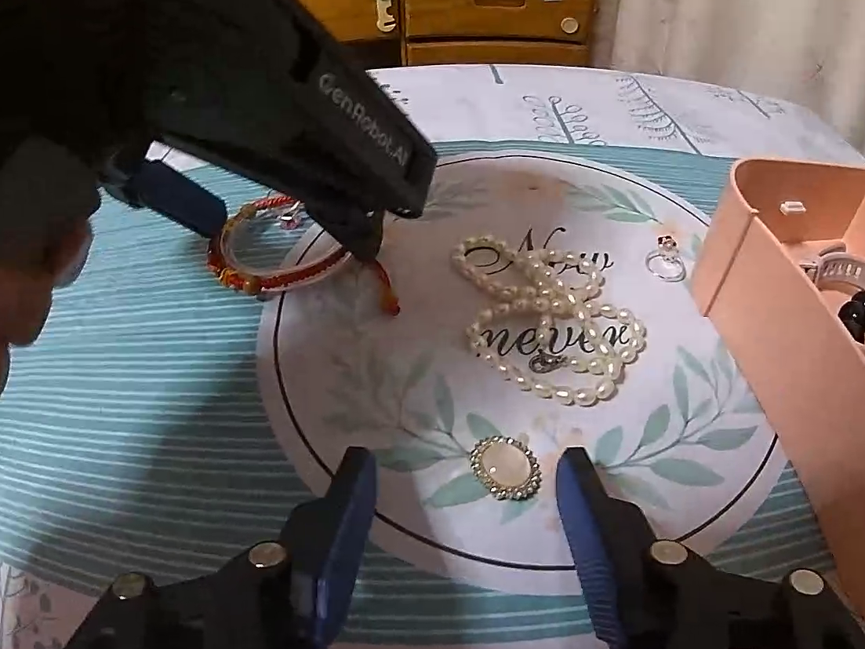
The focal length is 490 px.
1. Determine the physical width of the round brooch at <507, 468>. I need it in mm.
I'd say 21 millimeters.
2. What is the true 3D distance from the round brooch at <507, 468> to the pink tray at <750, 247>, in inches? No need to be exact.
That's roughly 4 inches.
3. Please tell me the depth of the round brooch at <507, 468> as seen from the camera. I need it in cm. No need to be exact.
Depth: 13 centimeters.
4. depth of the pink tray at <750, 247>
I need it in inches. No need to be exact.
About 5 inches.
